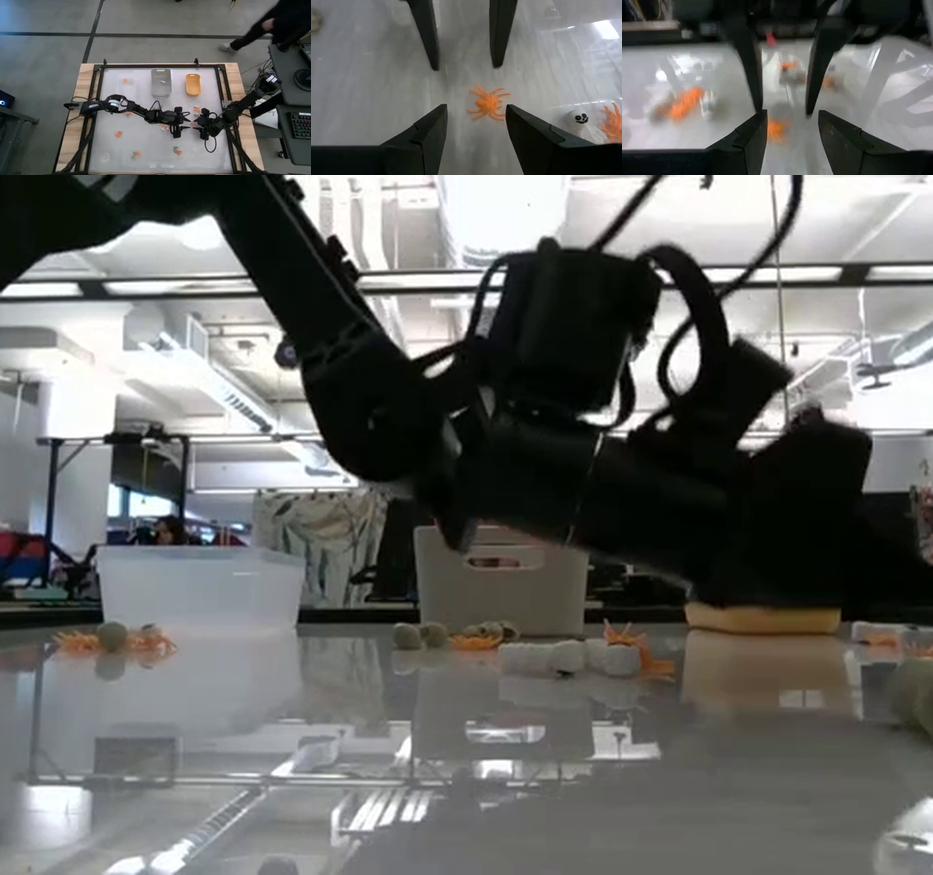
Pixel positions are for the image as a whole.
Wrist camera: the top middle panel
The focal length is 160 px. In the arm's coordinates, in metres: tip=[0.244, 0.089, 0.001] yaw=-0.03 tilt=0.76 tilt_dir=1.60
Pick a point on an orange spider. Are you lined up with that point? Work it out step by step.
Orange spider: pixel (488, 103)
Going straight down, the gripper lands at: (480, 116)
Gap right in the picture ≈ 0.006 m
Gap up in the picture ≈ 0.010 m
Picture right, in the arm's axes = (cos(yaw), sin(yaw)) = (cos(-0.03), sin(-0.03)) = (1.000, -0.030)
Picture up, in the arm's axes = (-sin(yaw), cos(yaw)) = (0.030, 1.000)
Move = gap right · picture right + gap up · picture up = 0.006 · (1.000, -0.030) + 0.010 · (0.030, 1.000) = (0.006, 0.010) m
Target = tip + move = (0.244, 0.089) + (0.006, 0.010) = (0.250, 0.099) m
Length of the move = √(0.006² + 0.010²) = 0.012 m
Lined up (within 0.02 m)? 0.012 < 0.02, so yes
